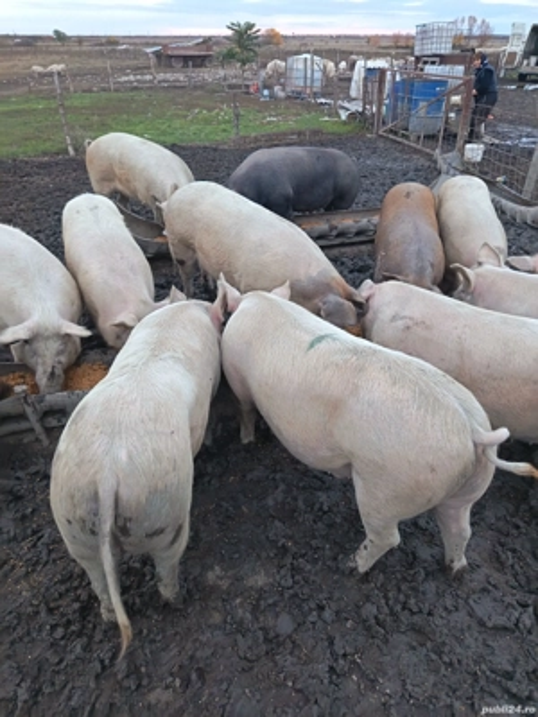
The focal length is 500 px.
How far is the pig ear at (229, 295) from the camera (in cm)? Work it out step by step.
Edges: (221, 272), (235, 310)
Real size: about 18.1 cm
Size in pixels = sqrt((235 - 221)^2 + (310 - 272)^2) = 40 px
Distance = focal length * real size / size in pixels = 500 * 18.1 / 40 = 226.2 cm
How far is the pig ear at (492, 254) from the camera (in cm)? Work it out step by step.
Edges: (477, 259), (504, 259)
Real size: about 14.2 cm
Size in pixels = 504 - 477 = 27 px
Distance = focal length * real size / size in pixels = 500 * 14.2 / 27 = 263.0 cm
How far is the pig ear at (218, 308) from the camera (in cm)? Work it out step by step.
Edges: (219, 279), (219, 331)
Real size: about 23.2 cm
Size in pixels = 331 - 279 = 52 px
Distance = focal length * real size / size in pixels = 500 * 23.2 / 52 = 223.1 cm
